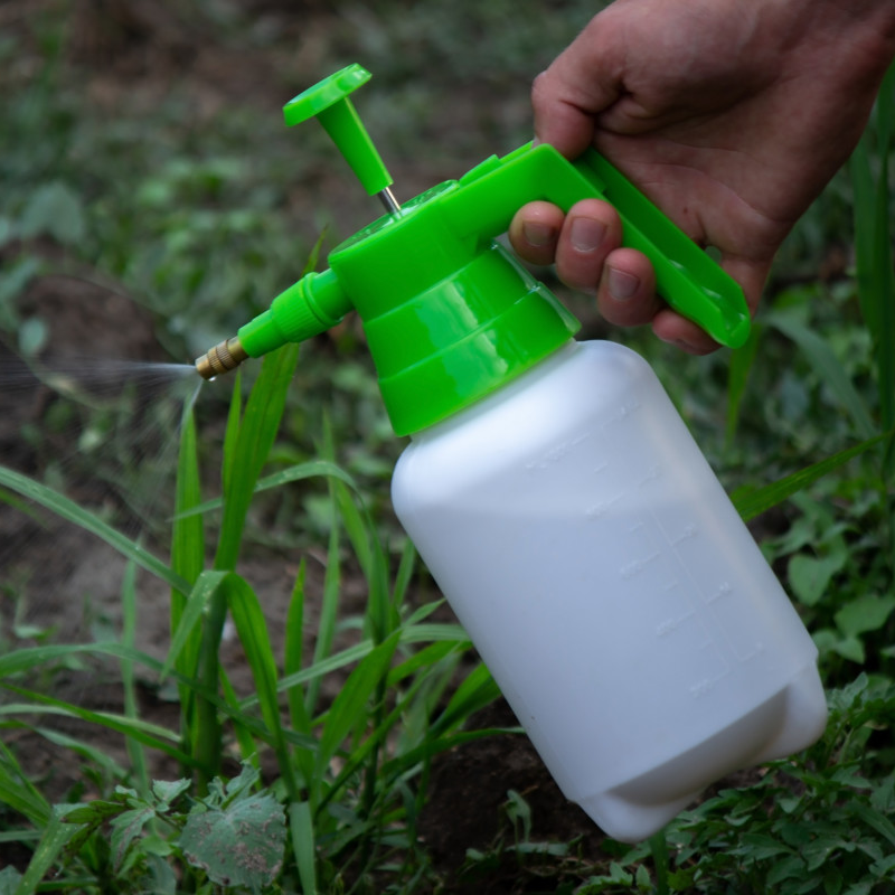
> Whats the length of the garden sprayer
Measure in centimeters. Roughly is fine.
29
